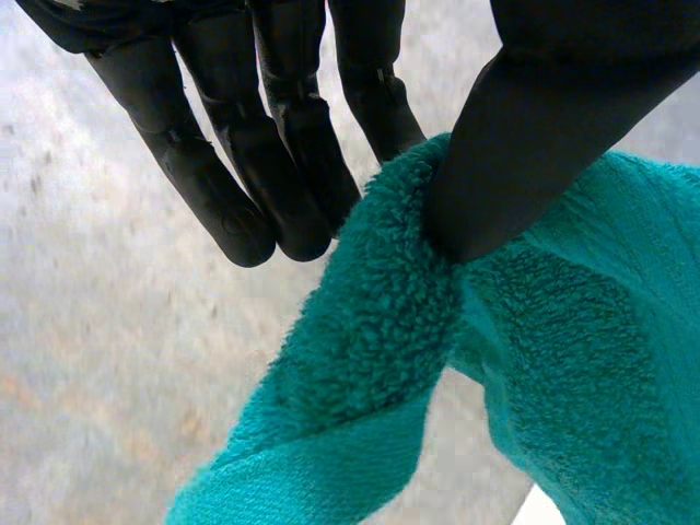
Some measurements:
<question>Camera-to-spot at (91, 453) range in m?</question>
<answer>0.529 metres</answer>
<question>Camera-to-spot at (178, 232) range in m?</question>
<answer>0.538 metres</answer>
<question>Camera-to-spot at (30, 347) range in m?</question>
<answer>0.526 metres</answer>
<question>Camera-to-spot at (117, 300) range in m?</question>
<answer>0.534 metres</answer>
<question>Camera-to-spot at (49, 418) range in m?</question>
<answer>0.526 metres</answer>
